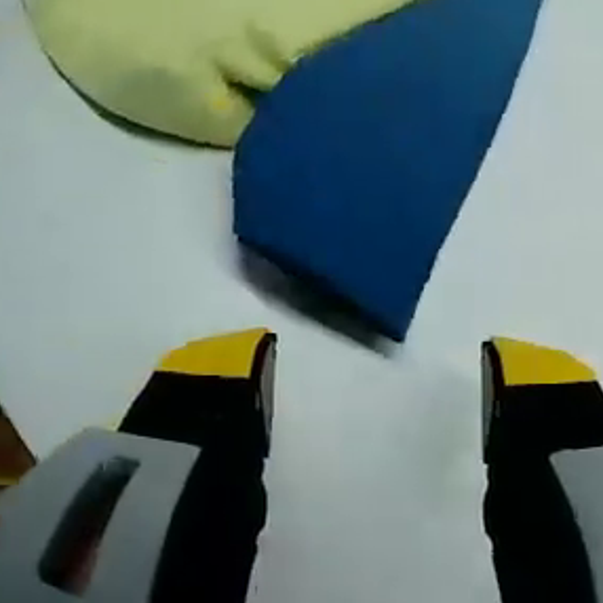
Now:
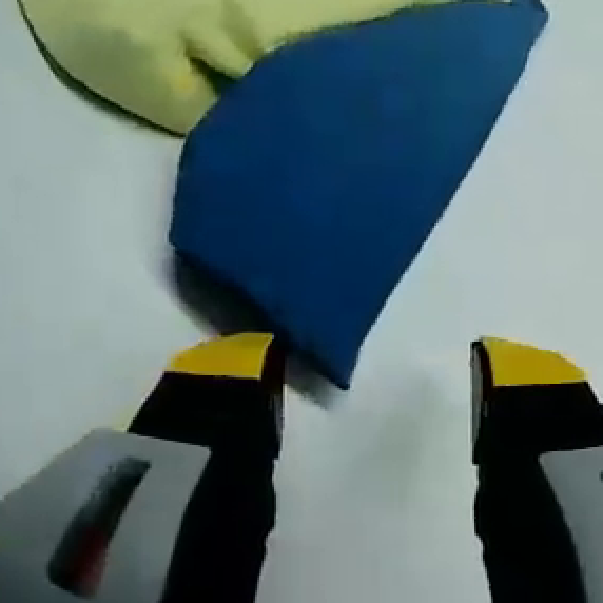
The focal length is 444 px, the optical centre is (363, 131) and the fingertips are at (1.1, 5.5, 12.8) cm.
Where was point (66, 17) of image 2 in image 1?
[102, 67]
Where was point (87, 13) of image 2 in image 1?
[122, 60]
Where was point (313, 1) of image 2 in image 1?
[323, 10]
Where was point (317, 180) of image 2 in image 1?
[354, 157]
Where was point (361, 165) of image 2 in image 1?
[391, 139]
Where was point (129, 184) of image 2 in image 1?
[189, 197]
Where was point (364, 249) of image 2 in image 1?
[406, 212]
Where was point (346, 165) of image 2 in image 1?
[378, 141]
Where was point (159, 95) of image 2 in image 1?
[202, 118]
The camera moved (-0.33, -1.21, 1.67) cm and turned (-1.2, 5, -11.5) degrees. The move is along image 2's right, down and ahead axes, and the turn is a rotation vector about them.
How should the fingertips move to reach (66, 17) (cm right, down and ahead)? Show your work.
Same point in image 1: (102, 67)
Lens distortion: too large to triangulate
Depth by eye ≈ 18.8 cm
Right of the camera ≈ -15.5 cm
Down from the camera ≈ -6.0 cm
Offset = (right, down, depth) − fingertips = (-15.5, -6.0, 18.8) − (1.1, 5.5, 12.8) = (-16.6, -11.5, 6.0) cm
Between the fingers? no
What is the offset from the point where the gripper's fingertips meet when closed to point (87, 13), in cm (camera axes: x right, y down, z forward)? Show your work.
Same point in image 1: (122, 60)
Lens distortion: too large to triangulate
Depth by eye ≈ 19.1 cm
Right of the camera ≈ -14.2 cm
Down from the camera ≈ -6.1 cm
Offset = (right, down, depth) − fingertips = (-14.2, -6.1, 19.1) − (1.1, 5.5, 12.8) = (-15.3, -11.6, 6.3) cm
Between the fingers? no
